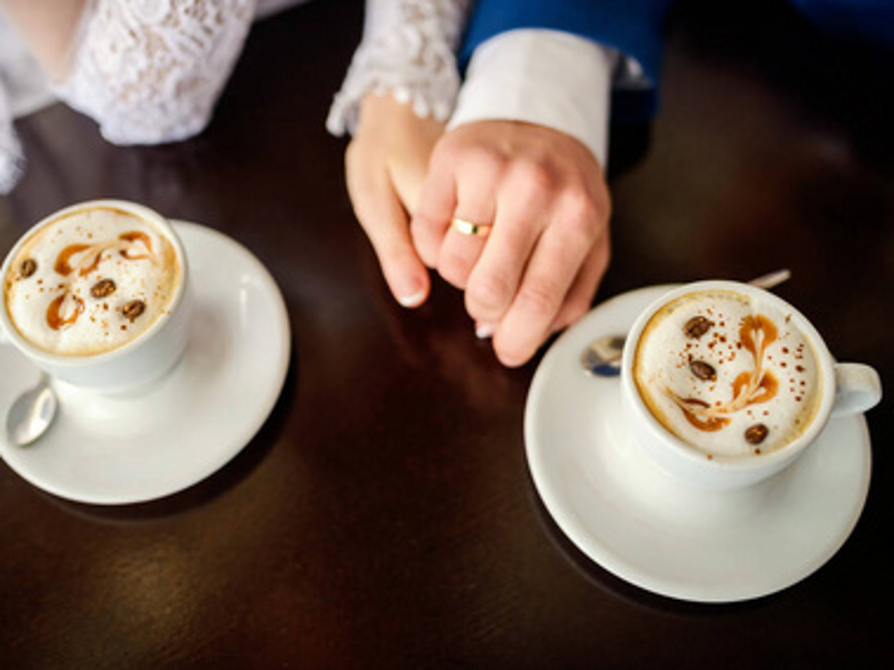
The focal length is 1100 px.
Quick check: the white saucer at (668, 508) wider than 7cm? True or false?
True

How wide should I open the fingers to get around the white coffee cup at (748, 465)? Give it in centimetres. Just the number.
8.5

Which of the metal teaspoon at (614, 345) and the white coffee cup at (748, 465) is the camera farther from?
metal teaspoon

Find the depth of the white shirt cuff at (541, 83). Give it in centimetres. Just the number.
60.3

